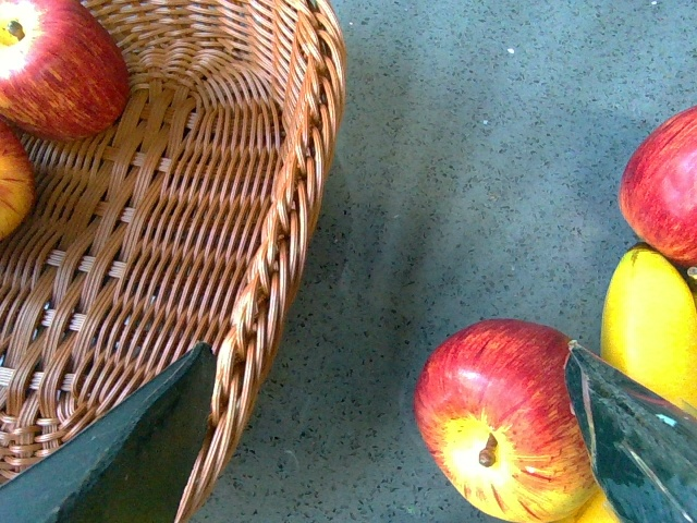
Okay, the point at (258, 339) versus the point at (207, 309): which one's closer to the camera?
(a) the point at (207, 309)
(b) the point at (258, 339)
(b)

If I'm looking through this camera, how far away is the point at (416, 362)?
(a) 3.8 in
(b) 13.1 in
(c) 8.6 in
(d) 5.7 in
(c)

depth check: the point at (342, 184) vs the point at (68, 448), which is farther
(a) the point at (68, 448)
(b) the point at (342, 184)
(b)

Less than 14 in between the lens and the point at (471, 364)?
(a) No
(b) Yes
(b)

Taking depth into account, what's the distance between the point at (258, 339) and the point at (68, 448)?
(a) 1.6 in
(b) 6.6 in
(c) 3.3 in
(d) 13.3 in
(c)

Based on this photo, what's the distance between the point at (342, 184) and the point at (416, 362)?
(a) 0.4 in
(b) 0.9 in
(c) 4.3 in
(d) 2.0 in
(c)

